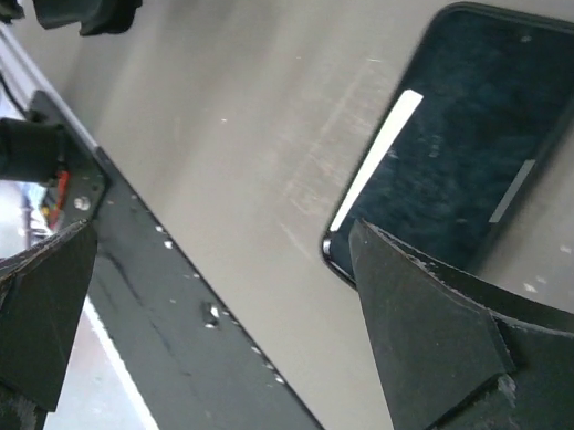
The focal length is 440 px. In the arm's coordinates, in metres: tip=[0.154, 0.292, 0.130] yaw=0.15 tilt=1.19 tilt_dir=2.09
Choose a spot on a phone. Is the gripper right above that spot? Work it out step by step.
Phone: at (491, 92)
Where the gripper would land: (368, 239)
Gap right in the picture ≈ 0.067 m
Gap up in the picture ≈ 0.064 m
Picture right, in the arm's axes = (cos(yaw), sin(yaw)) = (cos(0.15), sin(0.15)) = (0.989, 0.149)
Picture up, in the arm's axes = (-sin(yaw), cos(yaw)) = (-0.149, 0.989)
Move = gap right × picture right + gap up × picture up = 0.067 × (0.989, 0.149) + 0.064 × (-0.149, 0.989) = (0.057, 0.073) m
New position = tip + move = (0.154, 0.292) + (0.057, 0.073) = (0.211, 0.365) m
Distance to move = √(0.057² + 0.073²) = 0.093 m
Lined up (within 0.02 m)? 0.093 ≥ 0.02, so no
